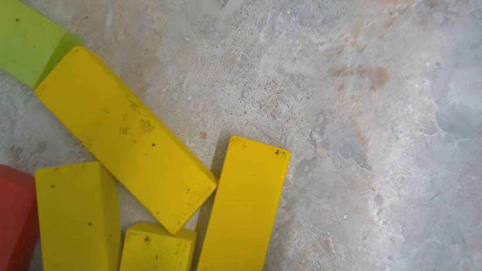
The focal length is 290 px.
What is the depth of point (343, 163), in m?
0.147
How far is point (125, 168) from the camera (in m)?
0.127
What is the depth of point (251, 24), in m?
0.146
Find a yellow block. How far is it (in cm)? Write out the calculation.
Location: (94, 103)
Edge pixels: (56, 65), (197, 209)
Apparent span = √((197 - 56)² + (209 - 65)²) = 202 px
Actual span ≈ 8.4 cm
Depth = focal length · actual span / apparent span = 290 · 8.4 / 202 = 12.1 cm
